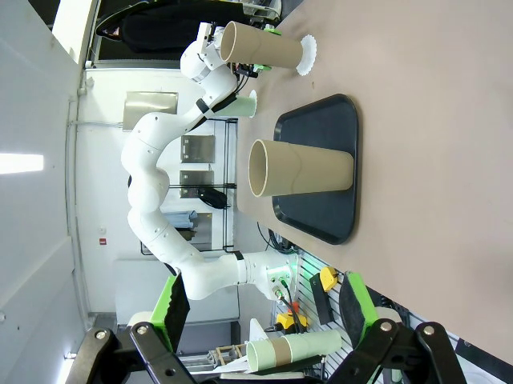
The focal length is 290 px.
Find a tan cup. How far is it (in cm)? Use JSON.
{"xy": [284, 168], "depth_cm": 39.8}
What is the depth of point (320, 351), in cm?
68.0
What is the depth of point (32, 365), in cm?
194.9
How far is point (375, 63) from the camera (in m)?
0.387
